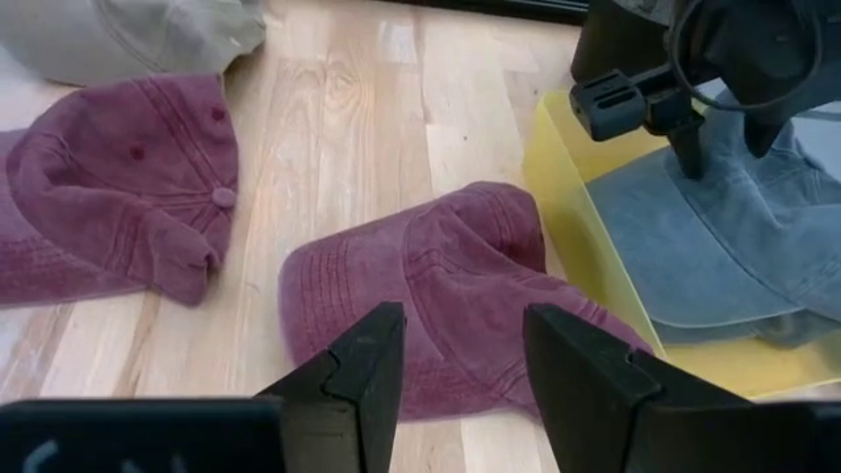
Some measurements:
(1) How should I move, left or right, to get my gripper in line with the grey hat at (728, 237)?
Solution: right
(2) Along the direction of approach, how far does the yellow bin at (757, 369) lie ahead of the tips?
Solution: ~162 mm
(3) right shift needed to reach the maroon hat at (118, 168)? Reply YES or NO.
Solution: NO
(4) What is the two-direction offset between the gripper axis and the yellow bin?
Solution: 235 mm right, 143 mm down
(5) gripper pushed 100 mm where it points... still short of the grey hat at (728, 237)? Reply YES or NO.
Solution: YES
